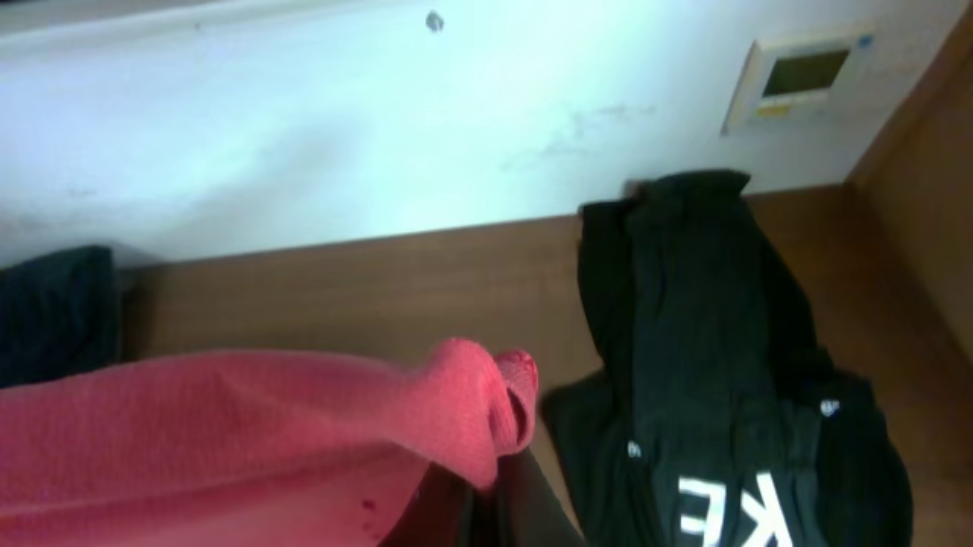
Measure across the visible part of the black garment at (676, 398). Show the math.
Real size ≈ 32.4 cm
Edge pixels: (553, 441), (816, 350)
Size in pixels = √((816 − 553)² + (441 − 350)²) = 278 px
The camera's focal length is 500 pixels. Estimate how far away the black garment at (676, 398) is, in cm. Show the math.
Distance = focal length × real size / size in pixels = 500 × 32.4 / 278 = 58.3 cm
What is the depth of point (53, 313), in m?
0.687
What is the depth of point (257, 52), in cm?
51.1
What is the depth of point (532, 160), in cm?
66.1
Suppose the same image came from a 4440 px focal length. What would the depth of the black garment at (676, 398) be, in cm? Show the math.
Distance = focal length × real size / size in pixels = 4440 × 32.4 / 278 = 517.5 cm
